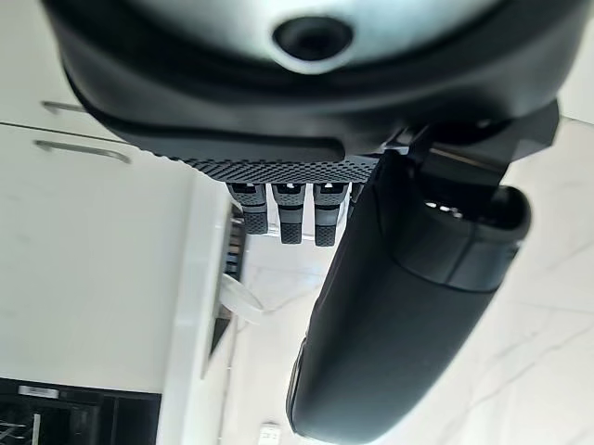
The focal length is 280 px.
From where the camera sits, does the point at (15, 146) lie nearer than the point at (288, 158)? True or false? false
When you look at this picture and think about how far things are from the camera, which would you say is nearer, the point at (363, 365) or the point at (185, 392)? point at (363, 365)
How far does the camera sit from the point at (168, 200) (centimeters)? Roughly is fine. Just the number. 47
